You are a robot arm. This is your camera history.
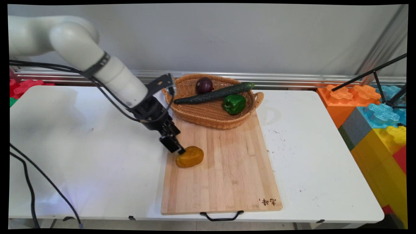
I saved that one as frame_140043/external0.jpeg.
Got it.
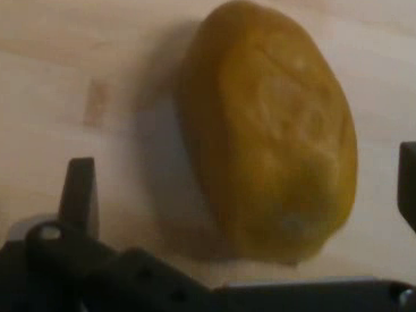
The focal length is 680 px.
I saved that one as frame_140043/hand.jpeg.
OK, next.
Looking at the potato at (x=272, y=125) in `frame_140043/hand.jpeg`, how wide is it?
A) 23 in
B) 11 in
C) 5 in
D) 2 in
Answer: D) 2 in
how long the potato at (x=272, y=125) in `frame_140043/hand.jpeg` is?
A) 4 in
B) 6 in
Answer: A) 4 in
